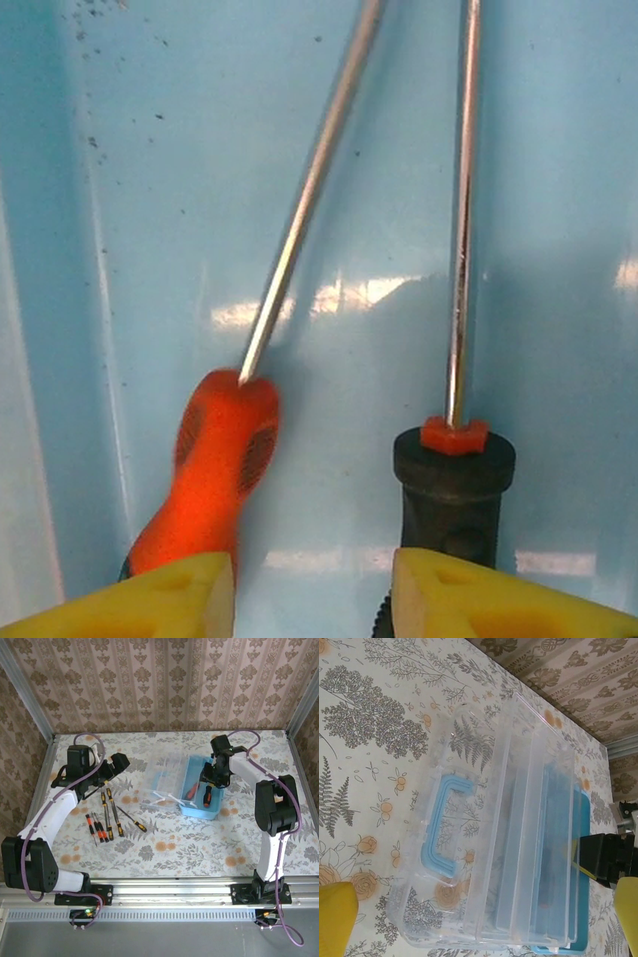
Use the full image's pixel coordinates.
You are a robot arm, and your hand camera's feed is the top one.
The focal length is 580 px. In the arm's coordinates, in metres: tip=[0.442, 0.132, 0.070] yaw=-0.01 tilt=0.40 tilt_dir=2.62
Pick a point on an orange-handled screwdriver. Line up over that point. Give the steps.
Orange-handled screwdriver: pixel (216, 468)
Spot straight below the gripper: (387, 452)
Error right in the image: about -0.033 m
Error up in the image: about 0.002 m
Image right, in the arm's axes = (cos(yaw), sin(yaw)) = (cos(-0.01), sin(-0.01)) = (1.000, -0.010)
Image up, in the arm's axes = (-sin(yaw), cos(yaw)) = (0.010, 1.000)
Move = error right * image right + error up * image up = -0.033 * (1.000, -0.010) + 0.002 * (0.010, 1.000) = (-0.033, 0.002) m
Goal = tip + move = (0.442, 0.132) + (-0.033, 0.002) = (0.409, 0.134) m
Length of the move = sqrt((-0.033)^2 + 0.002^2) = 0.033 m
Lined up to begin with (within 0.02 m)? 0.033 >= 0.02, so no
